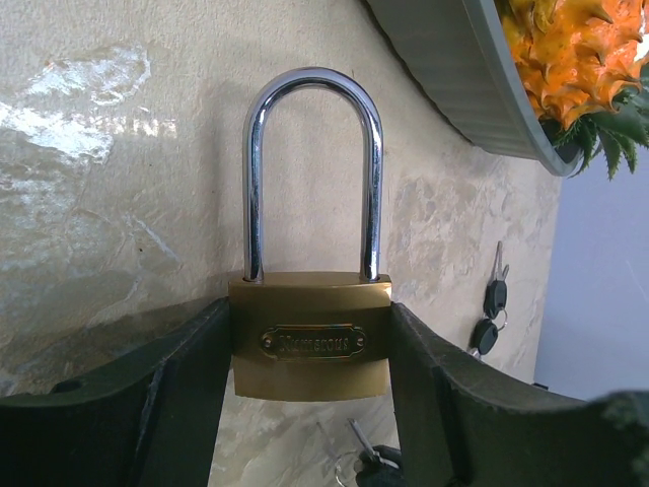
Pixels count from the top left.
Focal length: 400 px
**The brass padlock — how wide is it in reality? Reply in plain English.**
Somewhere near 4.6 cm.

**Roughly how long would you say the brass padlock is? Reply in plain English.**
close to 11.3 cm

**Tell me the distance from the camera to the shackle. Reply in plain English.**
Depth: 12.4 cm.

